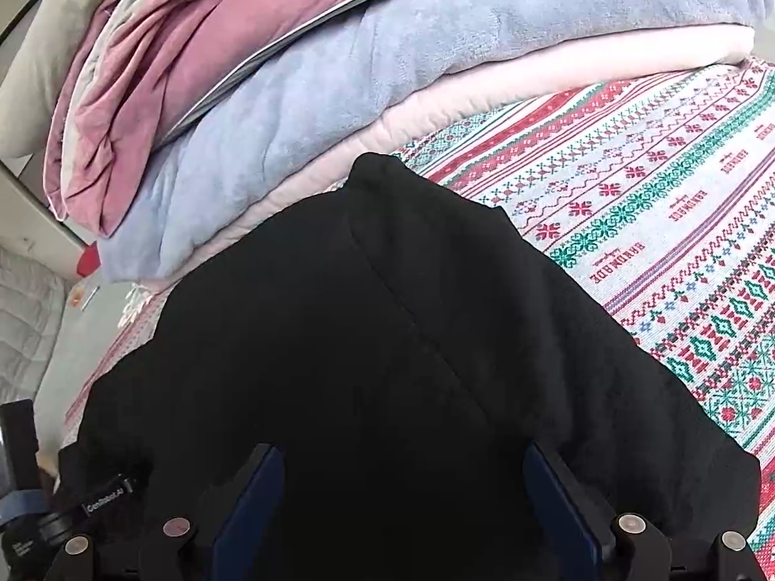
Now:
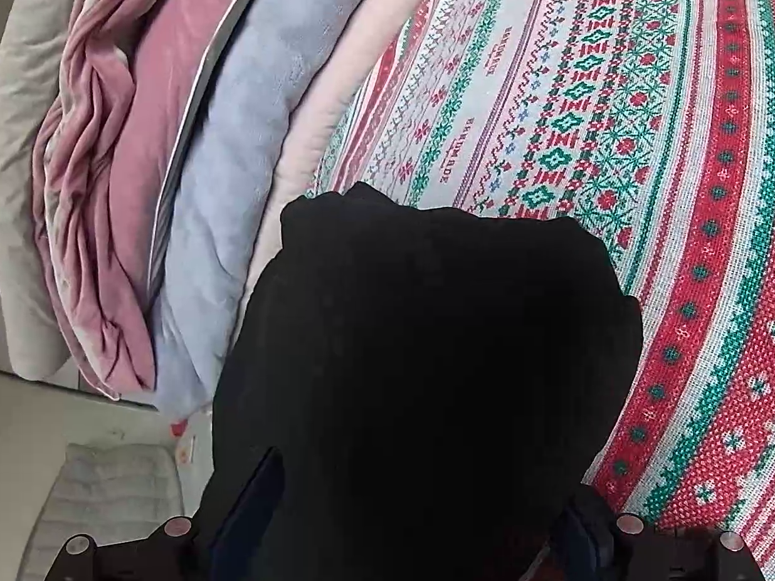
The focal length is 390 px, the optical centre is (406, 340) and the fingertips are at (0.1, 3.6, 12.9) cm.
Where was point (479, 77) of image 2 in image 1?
[662, 212]
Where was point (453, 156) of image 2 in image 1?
[612, 264]
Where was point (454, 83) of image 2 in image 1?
[632, 194]
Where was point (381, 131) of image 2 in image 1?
[522, 165]
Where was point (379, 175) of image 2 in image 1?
[506, 207]
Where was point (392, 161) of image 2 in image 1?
[530, 207]
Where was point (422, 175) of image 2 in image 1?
[568, 253]
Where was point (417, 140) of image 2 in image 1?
[571, 213]
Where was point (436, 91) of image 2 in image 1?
[607, 182]
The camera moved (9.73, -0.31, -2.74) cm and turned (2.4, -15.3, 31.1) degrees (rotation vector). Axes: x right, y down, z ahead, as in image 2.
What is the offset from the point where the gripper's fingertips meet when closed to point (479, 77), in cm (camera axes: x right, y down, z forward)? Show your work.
Same point in image 1: (662, 212)
Lens distortion: too large to triangulate
Depth: about 18.3 cm
Right of the camera: about 4.2 cm
Down from the camera: about -15.1 cm
Offset = (right, down, depth) - fingertips = (4.2, -15.1, 18.3) - (0.1, 3.6, 12.9) = (4.1, -18.7, 5.4) cm
Is that point where the fingertips would close? no
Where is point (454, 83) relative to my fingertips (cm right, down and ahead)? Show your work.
Same point in image 1: (632, 194)
Lens distortion: too large to triangulate
Depth: about 20.4 cm
Right of the camera: about 3.0 cm
Down from the camera: about -16.1 cm
Offset = (right, down, depth) - fingertips = (3.0, -16.1, 20.4) - (0.1, 3.6, 12.9) = (2.9, -19.7, 7.5) cm
Is that point where the fingertips would close? no
